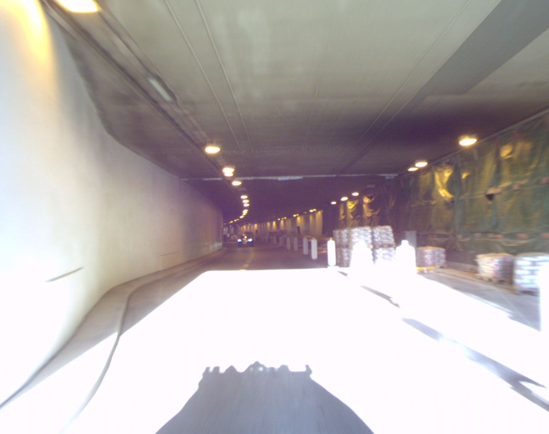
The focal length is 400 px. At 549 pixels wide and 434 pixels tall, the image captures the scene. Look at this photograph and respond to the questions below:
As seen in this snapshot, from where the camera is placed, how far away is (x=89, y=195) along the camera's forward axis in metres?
8.54

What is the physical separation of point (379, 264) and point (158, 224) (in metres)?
9.18

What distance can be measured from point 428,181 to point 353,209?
14.8 meters

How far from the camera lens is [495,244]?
1204 centimetres

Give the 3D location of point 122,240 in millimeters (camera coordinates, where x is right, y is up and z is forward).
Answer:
(-4745, -762, 12692)

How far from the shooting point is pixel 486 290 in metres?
10.2

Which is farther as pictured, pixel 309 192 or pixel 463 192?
pixel 309 192

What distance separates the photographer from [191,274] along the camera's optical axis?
17.2 m

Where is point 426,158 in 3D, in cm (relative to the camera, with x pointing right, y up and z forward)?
(606, 230, 1574)

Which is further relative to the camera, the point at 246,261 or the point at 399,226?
the point at 246,261

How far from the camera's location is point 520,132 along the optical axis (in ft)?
35.3

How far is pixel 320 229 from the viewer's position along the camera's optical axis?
48.5m

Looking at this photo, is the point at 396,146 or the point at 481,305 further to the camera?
the point at 396,146

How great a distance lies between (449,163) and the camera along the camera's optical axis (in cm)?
1549

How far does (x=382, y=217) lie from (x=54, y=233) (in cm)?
2205

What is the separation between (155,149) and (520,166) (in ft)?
35.2

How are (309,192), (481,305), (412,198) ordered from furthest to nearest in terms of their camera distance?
1. (309,192)
2. (412,198)
3. (481,305)

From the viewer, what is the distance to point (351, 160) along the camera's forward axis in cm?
1598

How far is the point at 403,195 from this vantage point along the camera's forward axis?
2124 centimetres

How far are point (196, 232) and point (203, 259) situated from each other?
1.78m

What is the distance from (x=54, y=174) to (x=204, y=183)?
16.2 metres

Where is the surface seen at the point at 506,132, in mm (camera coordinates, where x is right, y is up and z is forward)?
(6750, 2414, 11454)

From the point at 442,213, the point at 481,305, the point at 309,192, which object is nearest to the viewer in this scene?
the point at 481,305
